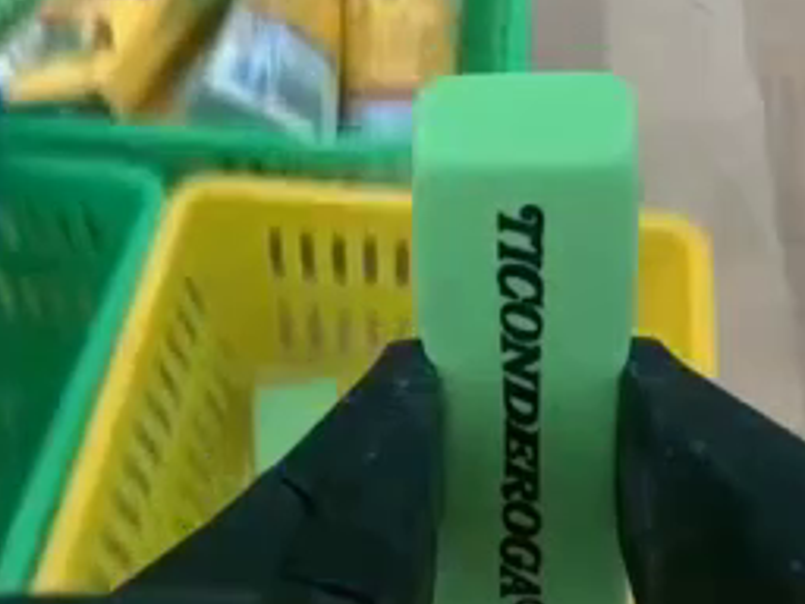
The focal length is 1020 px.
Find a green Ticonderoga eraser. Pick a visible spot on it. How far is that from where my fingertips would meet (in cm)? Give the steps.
Where the fingertips would meet: pixel (515, 380), depth ≈ 11.0 cm
Green Ticonderoga eraser: pixel (526, 190), depth ≈ 9.1 cm
Forward = object depth - fingertip depth = 9.1 - 11.0 = -1.9 cm
Right of the fingertips ≈ -0.1 cm
Down from the fingertips ≈ -2.0 cm
Total distance = √(forward² + right² + down²) = √((-1.9)² + (-0.1)² + (-2.0)²) = 2.8 cm
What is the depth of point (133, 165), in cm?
22.7
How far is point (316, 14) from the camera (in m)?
0.273
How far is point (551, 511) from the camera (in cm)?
9.8
